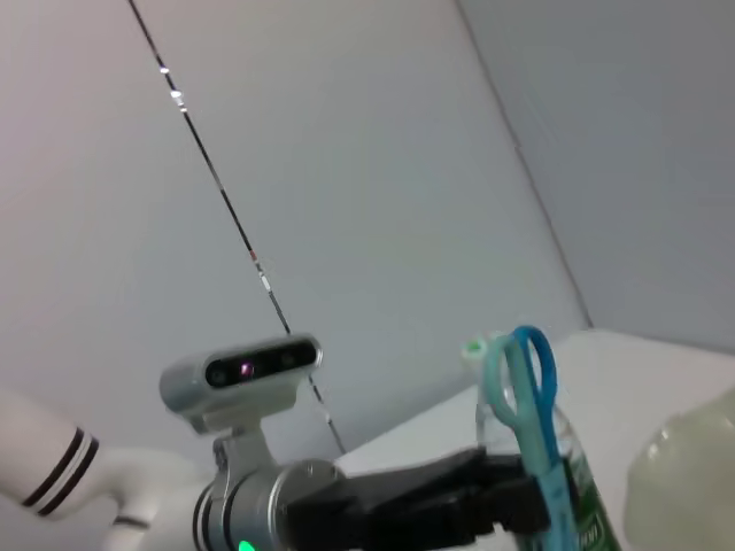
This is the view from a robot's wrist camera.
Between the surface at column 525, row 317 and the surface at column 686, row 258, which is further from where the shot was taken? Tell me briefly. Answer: Probably the surface at column 525, row 317.
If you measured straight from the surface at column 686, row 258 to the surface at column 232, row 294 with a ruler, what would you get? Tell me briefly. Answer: ~19.1 in
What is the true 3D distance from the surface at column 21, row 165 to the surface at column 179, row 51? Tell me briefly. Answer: Roughly 8.2 in.
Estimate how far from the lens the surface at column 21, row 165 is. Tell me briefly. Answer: It's 29.3 in away.
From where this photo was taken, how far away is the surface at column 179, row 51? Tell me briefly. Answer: Estimated at 30.7 in.
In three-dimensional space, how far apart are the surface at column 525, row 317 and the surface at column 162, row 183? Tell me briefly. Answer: Looks like 18.6 in.
